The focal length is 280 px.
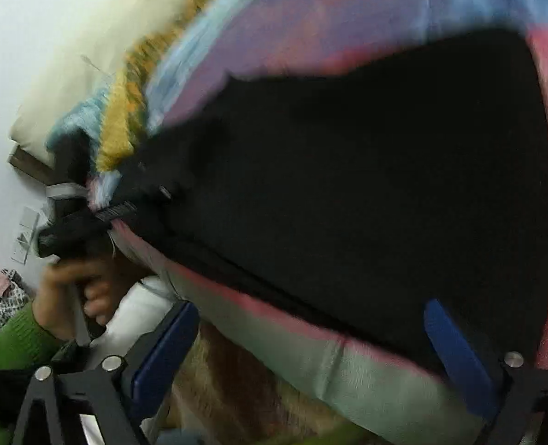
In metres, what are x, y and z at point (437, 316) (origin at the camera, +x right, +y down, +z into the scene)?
(0.058, 0.034, 0.084)

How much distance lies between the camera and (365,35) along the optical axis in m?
0.239

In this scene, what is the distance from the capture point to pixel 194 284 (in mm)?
212

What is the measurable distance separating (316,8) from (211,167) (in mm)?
338

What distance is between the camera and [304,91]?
215 millimetres

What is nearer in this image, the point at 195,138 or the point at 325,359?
the point at 325,359

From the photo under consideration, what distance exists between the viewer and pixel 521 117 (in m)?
0.089

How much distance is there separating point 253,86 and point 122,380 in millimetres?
302

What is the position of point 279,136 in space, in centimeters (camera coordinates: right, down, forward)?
(0.3, -6.7, 21.2)

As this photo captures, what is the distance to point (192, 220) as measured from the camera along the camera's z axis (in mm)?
250

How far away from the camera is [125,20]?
2.823 feet

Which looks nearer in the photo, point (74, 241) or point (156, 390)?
point (156, 390)

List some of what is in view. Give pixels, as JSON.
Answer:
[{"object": "pants", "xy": [374, 191]}]

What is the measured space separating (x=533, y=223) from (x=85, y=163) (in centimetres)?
35.0

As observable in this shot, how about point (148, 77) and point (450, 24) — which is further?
point (148, 77)

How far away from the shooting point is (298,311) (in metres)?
0.133

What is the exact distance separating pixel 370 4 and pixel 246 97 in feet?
0.671

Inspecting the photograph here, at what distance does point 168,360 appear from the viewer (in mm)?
83
